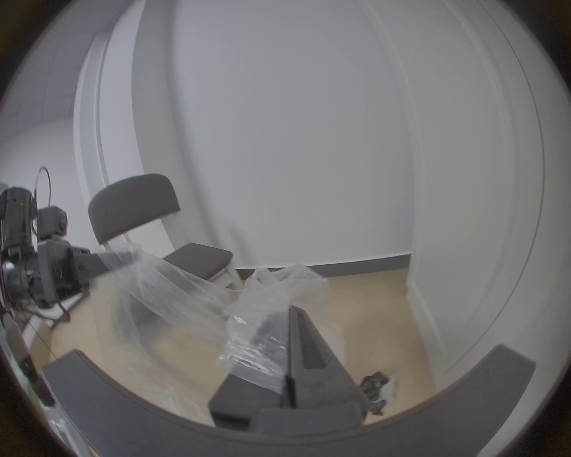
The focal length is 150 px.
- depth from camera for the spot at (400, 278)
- Roughly 66.3cm from the viewpoint.
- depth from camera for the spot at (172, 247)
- Roughly 66.7cm from the viewpoint.
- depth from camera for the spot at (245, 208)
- Roughly 80.5cm from the viewpoint.
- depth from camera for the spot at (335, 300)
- Roughly 68.8cm from the viewpoint.
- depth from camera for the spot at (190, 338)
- Roughly 61.2cm from the viewpoint.
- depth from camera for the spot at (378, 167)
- Roughly 57.1cm from the viewpoint.
